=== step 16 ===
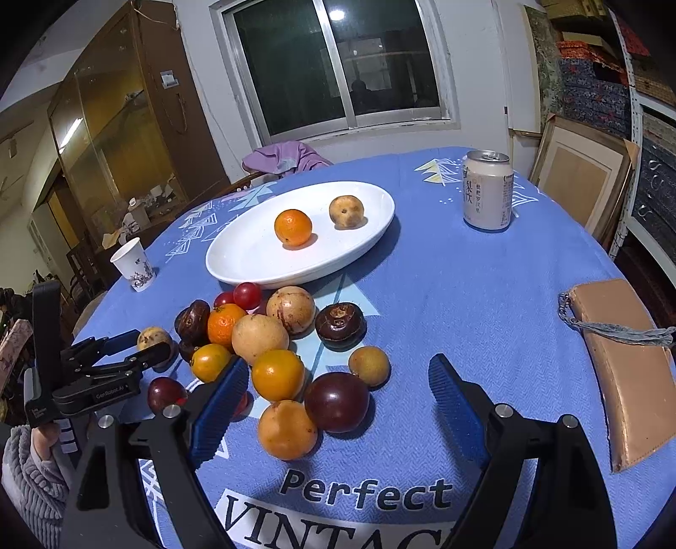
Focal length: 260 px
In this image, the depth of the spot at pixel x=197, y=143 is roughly 44.0 inches.
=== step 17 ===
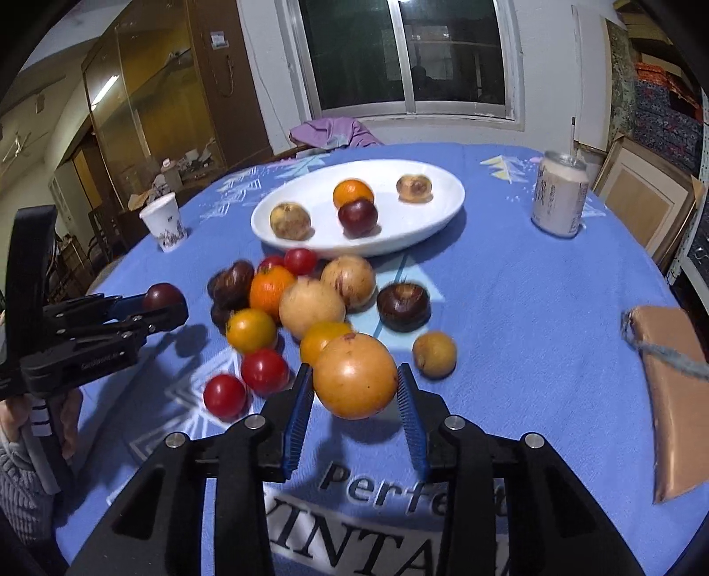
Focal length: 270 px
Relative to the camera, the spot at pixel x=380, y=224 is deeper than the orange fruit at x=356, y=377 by 7.7 inches.
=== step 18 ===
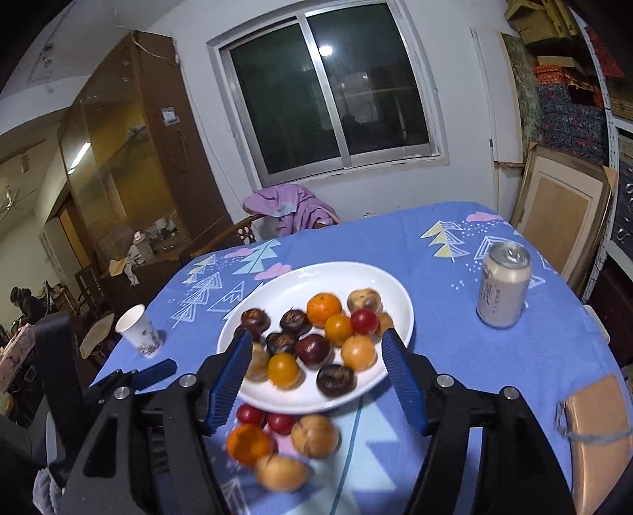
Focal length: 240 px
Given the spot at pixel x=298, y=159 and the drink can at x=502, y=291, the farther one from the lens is the spot at pixel x=298, y=159.
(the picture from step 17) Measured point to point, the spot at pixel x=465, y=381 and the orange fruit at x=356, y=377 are 3.5 inches apart.
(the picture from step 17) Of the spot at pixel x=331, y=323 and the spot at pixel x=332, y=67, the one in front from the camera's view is the spot at pixel x=331, y=323.
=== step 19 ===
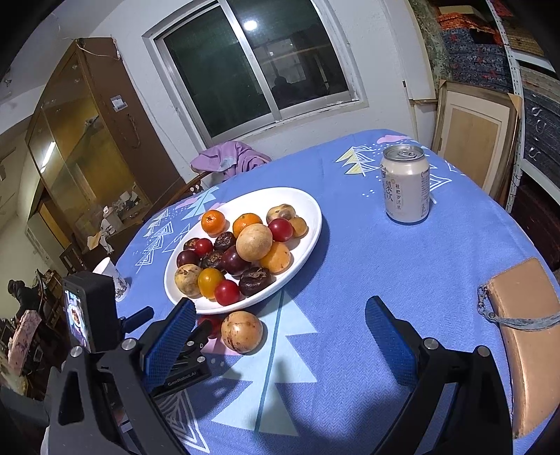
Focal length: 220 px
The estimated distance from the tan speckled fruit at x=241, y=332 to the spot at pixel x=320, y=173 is 14.0 inches.
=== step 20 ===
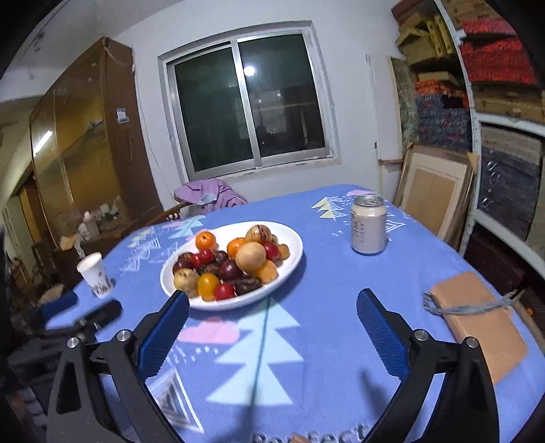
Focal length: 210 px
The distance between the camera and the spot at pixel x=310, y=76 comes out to 47.4 inches.
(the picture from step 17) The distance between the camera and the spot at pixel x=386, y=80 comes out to 45.1 inches.
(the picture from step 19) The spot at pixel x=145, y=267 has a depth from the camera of 17.1 inches.
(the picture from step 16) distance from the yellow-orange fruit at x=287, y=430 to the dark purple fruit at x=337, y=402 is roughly 1.3 inches
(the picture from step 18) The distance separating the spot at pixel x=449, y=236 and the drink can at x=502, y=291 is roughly 9.1 inches.
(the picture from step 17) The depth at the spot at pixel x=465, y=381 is 6.0 inches.
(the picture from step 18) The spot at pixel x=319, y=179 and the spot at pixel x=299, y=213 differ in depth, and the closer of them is the spot at pixel x=299, y=213.
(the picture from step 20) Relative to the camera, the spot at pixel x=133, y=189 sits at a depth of 45.1 inches.
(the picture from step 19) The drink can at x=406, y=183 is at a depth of 8.3 inches.
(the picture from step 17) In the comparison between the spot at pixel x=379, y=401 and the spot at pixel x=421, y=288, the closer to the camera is the spot at pixel x=379, y=401.
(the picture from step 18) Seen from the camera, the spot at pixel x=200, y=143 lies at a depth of 48.2 inches.
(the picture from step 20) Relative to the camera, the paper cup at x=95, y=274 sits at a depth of 12.7 inches.
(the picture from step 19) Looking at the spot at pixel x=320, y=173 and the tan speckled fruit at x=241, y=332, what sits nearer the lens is the tan speckled fruit at x=241, y=332.
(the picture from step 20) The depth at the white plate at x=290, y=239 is 15.2 inches.
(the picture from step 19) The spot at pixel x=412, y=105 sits 38.8 inches from the camera.
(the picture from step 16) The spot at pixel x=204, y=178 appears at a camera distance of 48.1 inches.
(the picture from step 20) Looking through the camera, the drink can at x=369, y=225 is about 12.2 inches away.
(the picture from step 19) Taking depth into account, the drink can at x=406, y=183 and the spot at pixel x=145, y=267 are 21.0 inches apart.
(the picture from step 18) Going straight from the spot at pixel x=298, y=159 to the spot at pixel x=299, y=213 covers 21.4 inches.
